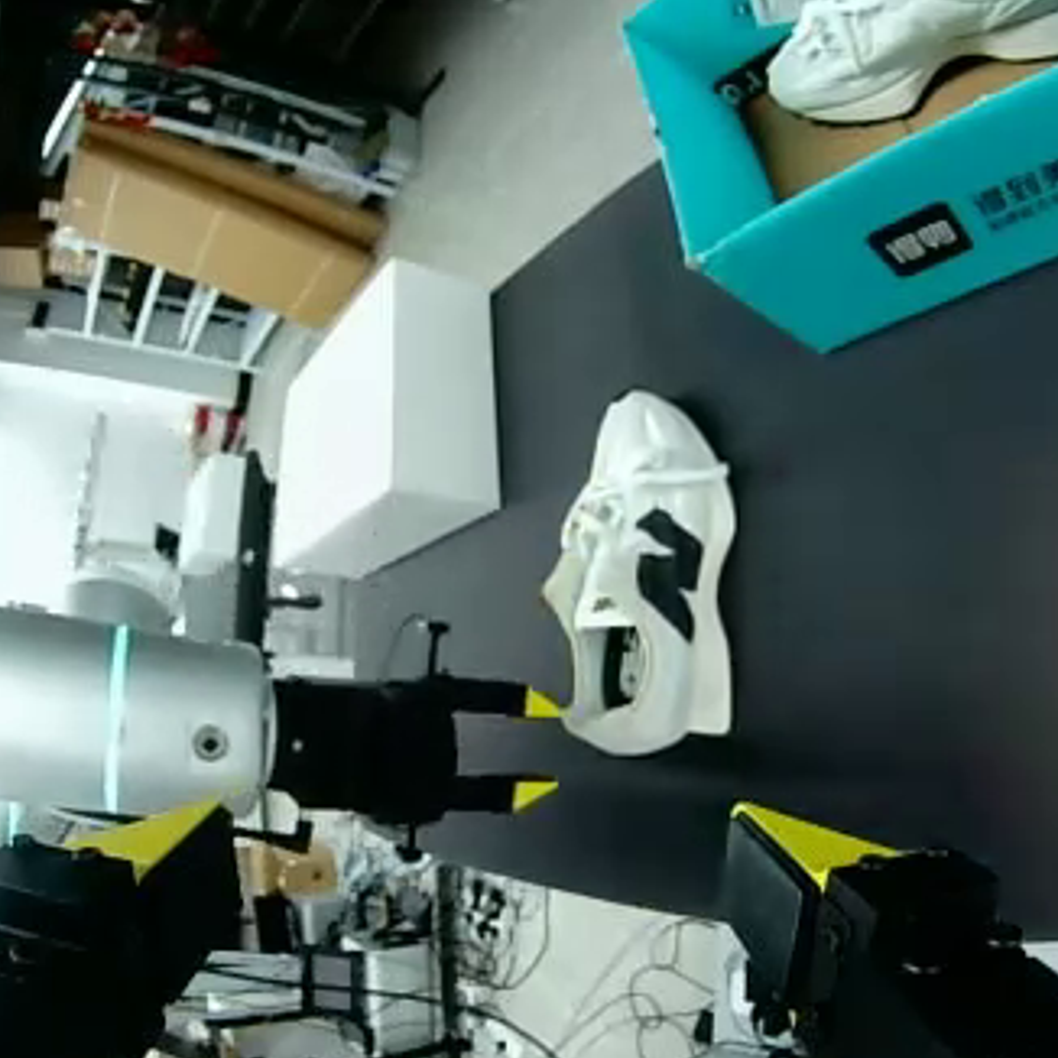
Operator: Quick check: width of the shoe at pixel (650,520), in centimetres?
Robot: Around 12.6 cm.
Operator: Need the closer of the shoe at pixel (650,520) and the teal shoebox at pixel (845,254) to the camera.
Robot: The teal shoebox.
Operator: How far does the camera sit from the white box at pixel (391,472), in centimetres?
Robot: Around 69.1 cm.
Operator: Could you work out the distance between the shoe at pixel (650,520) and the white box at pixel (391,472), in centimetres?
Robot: Around 30.1 cm.
